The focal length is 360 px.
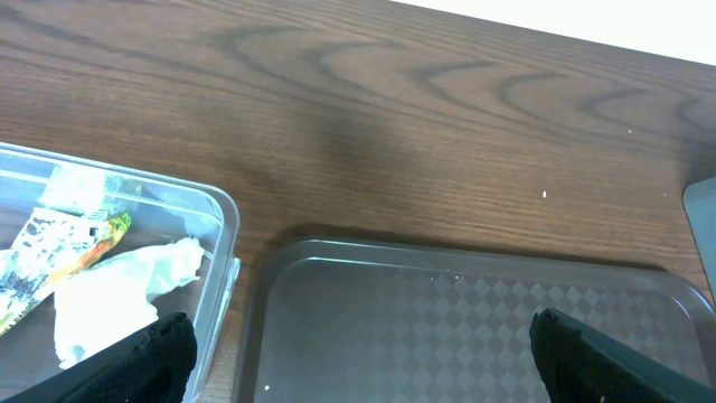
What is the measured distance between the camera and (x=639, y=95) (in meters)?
0.437

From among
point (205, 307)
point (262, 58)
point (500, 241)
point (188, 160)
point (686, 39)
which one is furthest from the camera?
point (686, 39)

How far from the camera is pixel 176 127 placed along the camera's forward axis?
30.9 centimetres

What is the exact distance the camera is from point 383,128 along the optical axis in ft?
1.143

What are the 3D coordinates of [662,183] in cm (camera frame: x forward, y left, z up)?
(39.2, -33.0, 2.0)

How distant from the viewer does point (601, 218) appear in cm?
35.9

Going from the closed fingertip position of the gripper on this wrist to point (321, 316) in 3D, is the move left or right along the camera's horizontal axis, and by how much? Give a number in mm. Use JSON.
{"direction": "left", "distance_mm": 28}

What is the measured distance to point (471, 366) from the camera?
0.280 metres

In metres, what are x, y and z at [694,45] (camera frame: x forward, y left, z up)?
(0.457, -0.423, 0.198)

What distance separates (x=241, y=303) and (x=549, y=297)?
0.257 meters

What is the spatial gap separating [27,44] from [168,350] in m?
0.371

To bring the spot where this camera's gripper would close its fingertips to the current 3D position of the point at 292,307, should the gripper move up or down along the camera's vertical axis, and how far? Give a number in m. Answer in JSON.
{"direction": "down", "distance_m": 0.045}

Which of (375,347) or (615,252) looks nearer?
(375,347)

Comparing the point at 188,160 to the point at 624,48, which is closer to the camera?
the point at 188,160

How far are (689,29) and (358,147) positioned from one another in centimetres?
44.1

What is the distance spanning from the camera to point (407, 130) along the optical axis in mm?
353

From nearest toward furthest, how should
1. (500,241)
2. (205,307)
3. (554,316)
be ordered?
(554,316)
(205,307)
(500,241)

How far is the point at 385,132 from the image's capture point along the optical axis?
0.347m

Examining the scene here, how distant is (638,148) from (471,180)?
21.8 cm

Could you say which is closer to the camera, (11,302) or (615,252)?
(11,302)

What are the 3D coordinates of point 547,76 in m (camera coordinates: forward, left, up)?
(0.419, -0.217, 0.145)

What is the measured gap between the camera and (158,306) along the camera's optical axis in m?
0.254

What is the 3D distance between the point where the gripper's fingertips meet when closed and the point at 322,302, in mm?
187

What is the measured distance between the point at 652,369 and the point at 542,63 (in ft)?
1.443

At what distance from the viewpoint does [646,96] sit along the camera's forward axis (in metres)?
0.438

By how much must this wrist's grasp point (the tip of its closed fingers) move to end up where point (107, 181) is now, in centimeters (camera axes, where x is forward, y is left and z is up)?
(10.2, 13.8, 4.5)

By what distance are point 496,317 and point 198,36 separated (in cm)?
37.3
